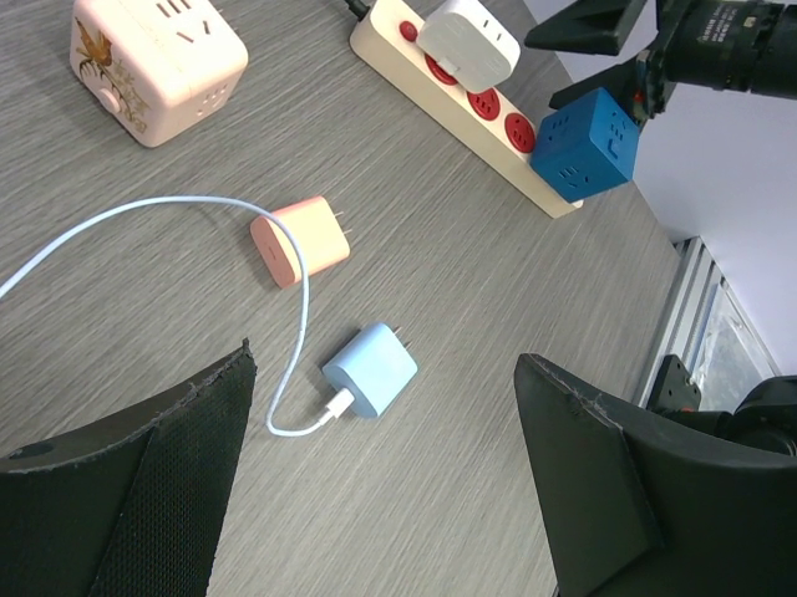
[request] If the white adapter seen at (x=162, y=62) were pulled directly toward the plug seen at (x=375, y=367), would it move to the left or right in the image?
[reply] right
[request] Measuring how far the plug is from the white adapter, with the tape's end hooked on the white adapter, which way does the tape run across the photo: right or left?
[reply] right
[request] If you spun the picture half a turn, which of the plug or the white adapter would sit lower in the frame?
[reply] the white adapter
